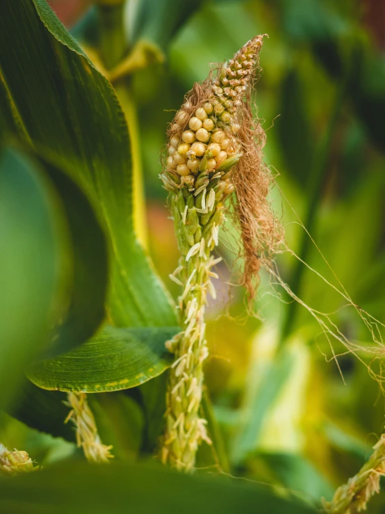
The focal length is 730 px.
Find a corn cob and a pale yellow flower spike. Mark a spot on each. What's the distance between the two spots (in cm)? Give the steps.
Corn cob: pixel (198, 230), depth ≈ 34.8 cm
Pale yellow flower spike: pixel (87, 429), depth ≈ 37.1 cm
Gap across the image ≈ 11.5 cm
Depth gap = 37.1 - 34.8 = 2.3 cm
Total distance = √(gap across the image² + depth gap²) = √(11.5² + 2.3²) = 11.7 cm
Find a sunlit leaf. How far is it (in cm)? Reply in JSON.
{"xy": [108, 361], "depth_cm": 37.2}
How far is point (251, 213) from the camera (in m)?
0.371
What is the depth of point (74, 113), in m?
0.386
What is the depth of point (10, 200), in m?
0.270
